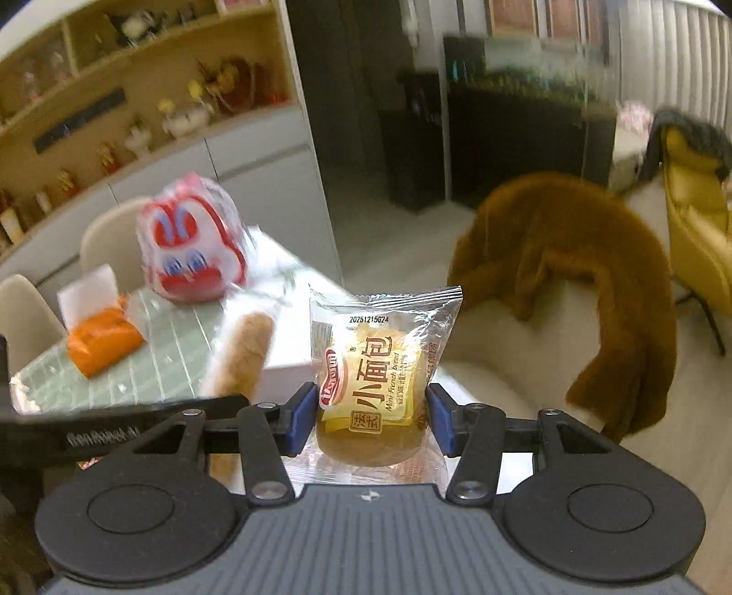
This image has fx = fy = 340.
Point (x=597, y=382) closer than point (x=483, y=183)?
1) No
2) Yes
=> 2) Yes
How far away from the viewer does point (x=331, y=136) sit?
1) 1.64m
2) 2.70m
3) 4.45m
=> 2) 2.70m
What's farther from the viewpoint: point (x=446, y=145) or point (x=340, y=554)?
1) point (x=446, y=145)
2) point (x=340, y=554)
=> 1) point (x=446, y=145)
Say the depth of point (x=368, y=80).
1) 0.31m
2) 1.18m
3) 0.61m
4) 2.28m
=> 4) 2.28m
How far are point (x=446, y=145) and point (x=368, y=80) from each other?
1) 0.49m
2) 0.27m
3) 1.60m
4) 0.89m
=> 4) 0.89m
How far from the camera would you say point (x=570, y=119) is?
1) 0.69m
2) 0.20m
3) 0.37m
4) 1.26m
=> 4) 1.26m
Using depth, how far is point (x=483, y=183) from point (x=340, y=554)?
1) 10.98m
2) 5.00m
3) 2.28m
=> 3) 2.28m
